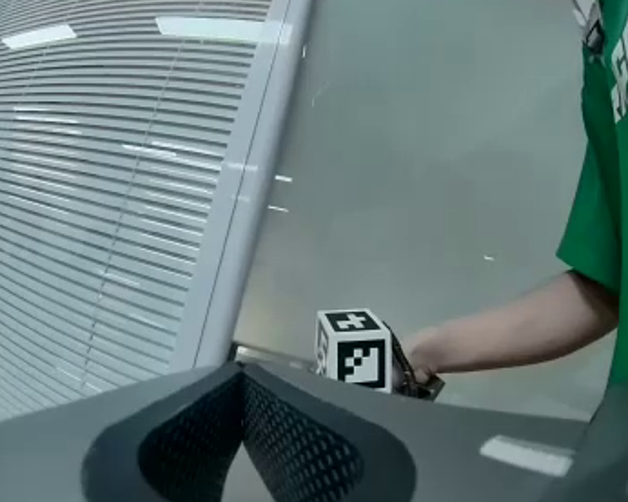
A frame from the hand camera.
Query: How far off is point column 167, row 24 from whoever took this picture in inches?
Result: Approx. 13.9 in
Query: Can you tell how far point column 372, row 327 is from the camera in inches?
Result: Approx. 11.4 in
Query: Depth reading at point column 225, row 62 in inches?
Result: Approx. 14.2 in
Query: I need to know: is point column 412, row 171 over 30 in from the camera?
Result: No
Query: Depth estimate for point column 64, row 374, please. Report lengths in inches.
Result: Approx. 11.8 in
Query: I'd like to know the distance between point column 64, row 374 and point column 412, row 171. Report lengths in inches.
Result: Approx. 25.0 in
